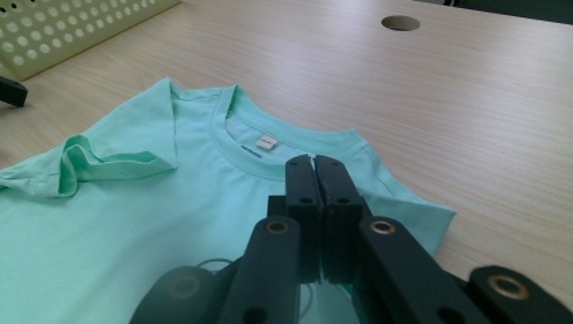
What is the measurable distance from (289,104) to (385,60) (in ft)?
0.423

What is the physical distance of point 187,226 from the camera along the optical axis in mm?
191

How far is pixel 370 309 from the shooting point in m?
0.066

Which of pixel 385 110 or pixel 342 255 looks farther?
pixel 385 110

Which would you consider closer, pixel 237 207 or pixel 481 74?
pixel 237 207

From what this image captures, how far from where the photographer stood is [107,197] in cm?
21.2

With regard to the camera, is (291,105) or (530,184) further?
(291,105)

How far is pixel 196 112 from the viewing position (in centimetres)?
26.6

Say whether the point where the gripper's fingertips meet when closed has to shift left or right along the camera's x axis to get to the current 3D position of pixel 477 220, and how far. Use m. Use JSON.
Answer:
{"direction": "right", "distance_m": 0.113}

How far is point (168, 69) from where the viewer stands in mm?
334

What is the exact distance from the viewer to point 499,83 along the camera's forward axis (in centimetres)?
28.3

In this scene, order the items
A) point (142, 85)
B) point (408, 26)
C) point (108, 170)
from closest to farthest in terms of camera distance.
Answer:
point (108, 170) < point (142, 85) < point (408, 26)

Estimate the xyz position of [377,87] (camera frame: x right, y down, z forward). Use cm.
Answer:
(9.0, -7.3, 28.8)

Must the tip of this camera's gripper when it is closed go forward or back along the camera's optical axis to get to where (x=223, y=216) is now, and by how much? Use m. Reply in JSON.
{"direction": "forward", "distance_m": 0.082}

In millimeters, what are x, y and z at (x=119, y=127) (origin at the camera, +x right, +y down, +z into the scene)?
(-145, -30, 255)

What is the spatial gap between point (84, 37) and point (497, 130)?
1.553ft

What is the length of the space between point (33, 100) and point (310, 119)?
296 mm

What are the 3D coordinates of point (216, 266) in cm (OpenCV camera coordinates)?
(-4.0, 6.2, 17.2)

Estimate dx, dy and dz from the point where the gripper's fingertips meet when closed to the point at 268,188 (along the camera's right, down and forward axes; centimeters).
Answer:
(-2.1, 1.2, 9.4)

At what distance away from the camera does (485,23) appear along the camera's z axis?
0.369 m

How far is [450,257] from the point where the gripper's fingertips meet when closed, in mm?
117

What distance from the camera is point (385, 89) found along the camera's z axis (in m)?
0.284

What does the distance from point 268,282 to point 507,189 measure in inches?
8.38

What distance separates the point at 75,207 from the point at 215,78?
17.8 centimetres

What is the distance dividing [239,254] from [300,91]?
0.175 metres

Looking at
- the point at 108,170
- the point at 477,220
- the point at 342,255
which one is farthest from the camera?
the point at 108,170

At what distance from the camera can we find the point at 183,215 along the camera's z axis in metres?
0.197
